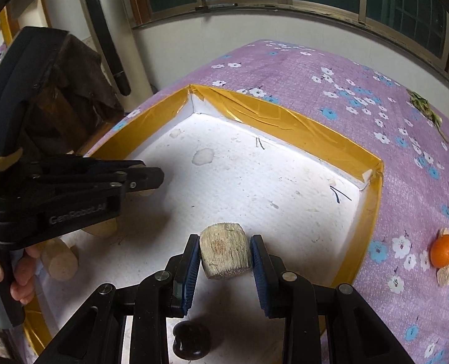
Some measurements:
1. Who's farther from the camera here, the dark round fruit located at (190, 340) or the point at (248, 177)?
The point at (248, 177) is the farther one.
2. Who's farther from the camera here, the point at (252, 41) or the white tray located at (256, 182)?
The point at (252, 41) is the farther one.
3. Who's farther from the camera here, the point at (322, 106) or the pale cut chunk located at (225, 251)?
The point at (322, 106) is the farther one.
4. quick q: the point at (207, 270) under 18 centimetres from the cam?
yes
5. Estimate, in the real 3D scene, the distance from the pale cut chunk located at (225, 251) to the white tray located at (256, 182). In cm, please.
8.2 centimetres
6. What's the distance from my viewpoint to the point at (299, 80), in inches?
10.7 inches, roughly.
